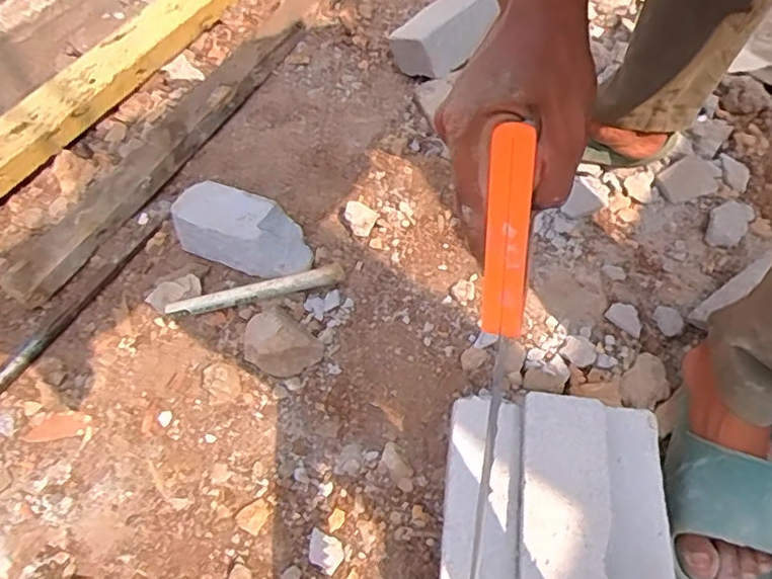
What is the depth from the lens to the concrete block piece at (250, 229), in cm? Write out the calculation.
Edge pixels: (171, 205), (313, 257)
True span across the line of sight ≈ 20.6 cm
Apparent span = sqrt((313 - 171)^2 + (257 - 205)^2) = 151 px
Focal length ≈ 590 px
Distance = focal length * true span / apparent span = 590 * 20.6 / 151 = 80.5 cm
